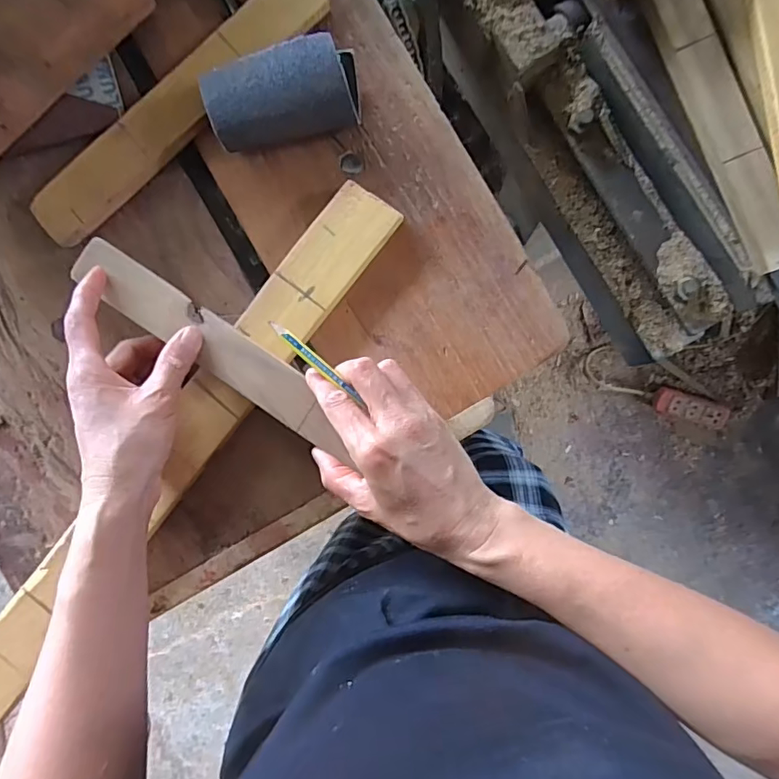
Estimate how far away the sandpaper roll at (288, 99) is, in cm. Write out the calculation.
Edges: (205, 111), (355, 74)
Actual span ≈ 11.3 cm
Span in pixels = √((355 − 205)² + (111 − 74)²) = 154 px
Focal length ≈ 520 px
Depth = focal length × actual span / span in pixels = 520 × 11.3 / 154 = 38.2 cm
